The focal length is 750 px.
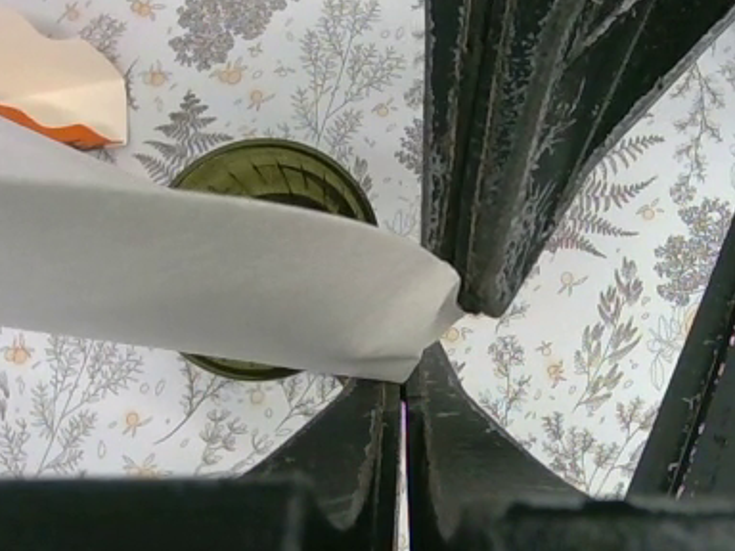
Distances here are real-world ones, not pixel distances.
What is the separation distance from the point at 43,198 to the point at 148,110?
0.494 m

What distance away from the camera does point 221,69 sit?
0.573 metres

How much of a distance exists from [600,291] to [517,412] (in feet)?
0.327

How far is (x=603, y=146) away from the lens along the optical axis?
11.5cm

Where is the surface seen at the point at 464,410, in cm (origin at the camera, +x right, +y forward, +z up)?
(1.3, 10.3, -1.8)

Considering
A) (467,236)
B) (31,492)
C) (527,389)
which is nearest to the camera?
(31,492)

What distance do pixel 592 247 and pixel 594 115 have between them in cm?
41.8

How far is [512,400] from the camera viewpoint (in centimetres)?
50.2

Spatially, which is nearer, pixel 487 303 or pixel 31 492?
pixel 31 492

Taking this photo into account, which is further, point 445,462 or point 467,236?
point 467,236

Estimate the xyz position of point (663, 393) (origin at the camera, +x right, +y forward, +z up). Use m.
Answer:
(0.197, 0.489, -0.078)

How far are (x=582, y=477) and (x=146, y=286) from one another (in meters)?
0.430

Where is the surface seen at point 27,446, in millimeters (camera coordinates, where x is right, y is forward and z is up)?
(-238, 542, -120)

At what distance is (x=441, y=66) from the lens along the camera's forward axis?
9.6 cm

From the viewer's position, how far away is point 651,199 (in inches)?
20.15

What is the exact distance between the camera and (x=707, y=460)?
0.475m

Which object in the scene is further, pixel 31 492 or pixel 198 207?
pixel 198 207

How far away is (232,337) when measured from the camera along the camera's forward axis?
0.120 m

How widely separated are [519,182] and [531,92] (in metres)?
0.012

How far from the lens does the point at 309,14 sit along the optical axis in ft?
1.875

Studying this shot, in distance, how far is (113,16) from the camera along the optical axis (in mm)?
593

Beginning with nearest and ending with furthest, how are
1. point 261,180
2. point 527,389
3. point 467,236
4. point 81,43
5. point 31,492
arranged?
point 31,492
point 467,236
point 261,180
point 527,389
point 81,43
